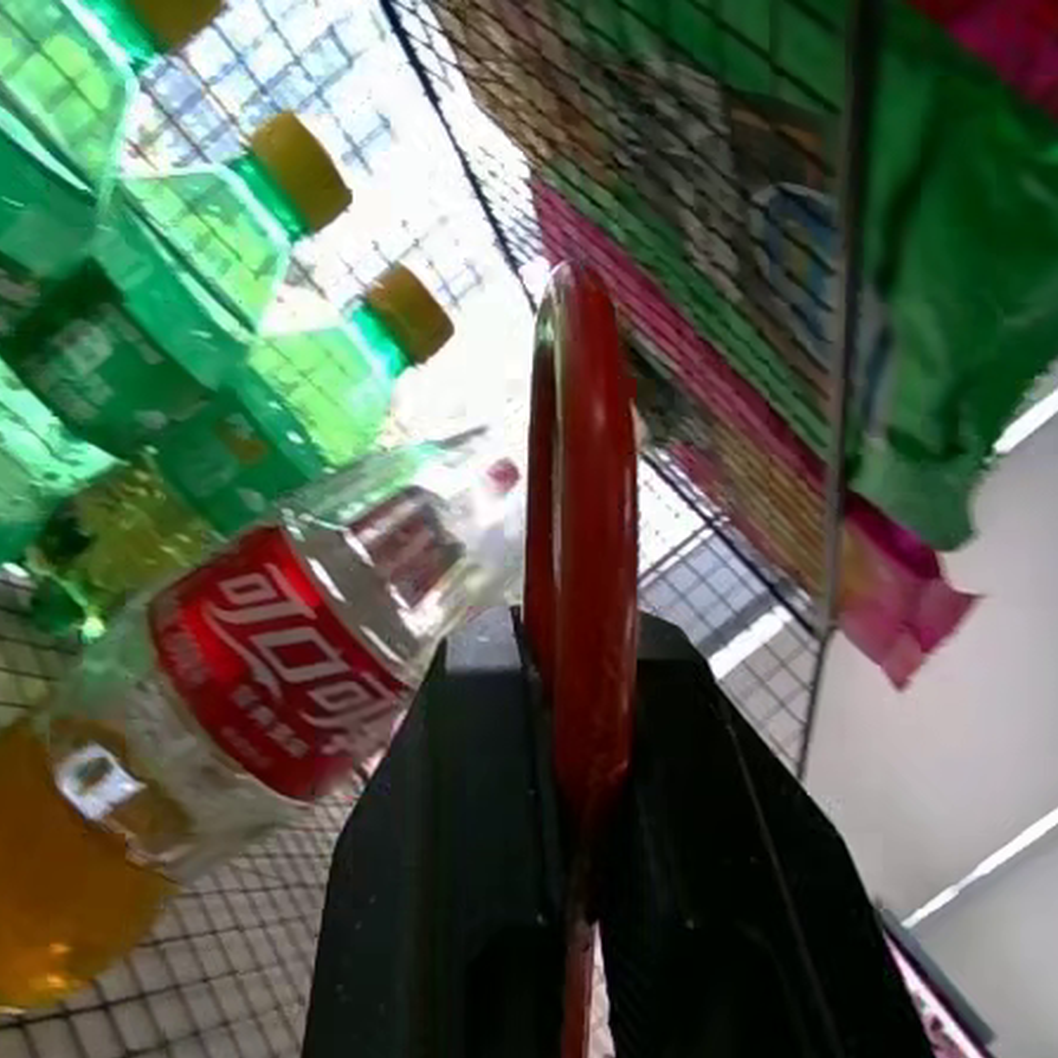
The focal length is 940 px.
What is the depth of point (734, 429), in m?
0.292
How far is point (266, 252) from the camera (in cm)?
23.9
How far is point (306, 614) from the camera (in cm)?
17.1
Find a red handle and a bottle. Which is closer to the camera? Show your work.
Red handle: pixel (573, 668), depth ≈ 6.7 cm
Bottle: pixel (237, 692), depth ≈ 17.3 cm
Compare the depths: 6.7 < 17.3
Closer: red handle
